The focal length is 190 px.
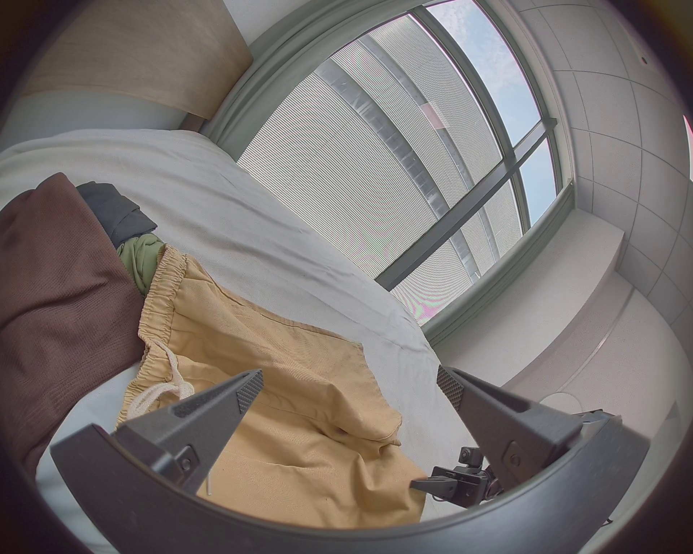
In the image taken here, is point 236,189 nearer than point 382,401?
No

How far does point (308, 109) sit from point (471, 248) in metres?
1.663

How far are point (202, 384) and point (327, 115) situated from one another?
1.275m

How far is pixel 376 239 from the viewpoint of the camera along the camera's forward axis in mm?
1386

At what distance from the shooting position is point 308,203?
113.2 cm

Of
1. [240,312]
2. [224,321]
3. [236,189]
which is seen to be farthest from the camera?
[236,189]

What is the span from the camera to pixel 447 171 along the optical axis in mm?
1195

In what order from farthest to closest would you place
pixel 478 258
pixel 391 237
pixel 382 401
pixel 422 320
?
pixel 422 320
pixel 478 258
pixel 391 237
pixel 382 401

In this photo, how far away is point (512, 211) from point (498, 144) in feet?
2.197

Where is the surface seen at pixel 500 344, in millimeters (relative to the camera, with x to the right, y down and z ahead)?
(1556, 675, 1487)

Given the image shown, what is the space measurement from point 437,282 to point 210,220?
1.707m

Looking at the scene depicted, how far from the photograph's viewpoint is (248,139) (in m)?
0.777

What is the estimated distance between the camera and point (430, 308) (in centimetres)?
177.8

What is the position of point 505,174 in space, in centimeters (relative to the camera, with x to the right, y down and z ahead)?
(131.0, -85.1, 112.6)

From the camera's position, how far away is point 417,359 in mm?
799

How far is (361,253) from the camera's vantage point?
1.426 metres

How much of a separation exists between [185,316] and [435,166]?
154.3cm

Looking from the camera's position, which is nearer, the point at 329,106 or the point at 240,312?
the point at 240,312

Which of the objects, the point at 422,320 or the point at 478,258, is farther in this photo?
the point at 422,320

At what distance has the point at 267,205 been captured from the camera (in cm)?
70.8

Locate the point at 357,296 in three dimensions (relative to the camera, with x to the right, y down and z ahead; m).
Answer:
(0.045, 0.081, 0.796)

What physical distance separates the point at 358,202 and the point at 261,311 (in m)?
1.077

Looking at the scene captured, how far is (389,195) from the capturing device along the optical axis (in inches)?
48.10
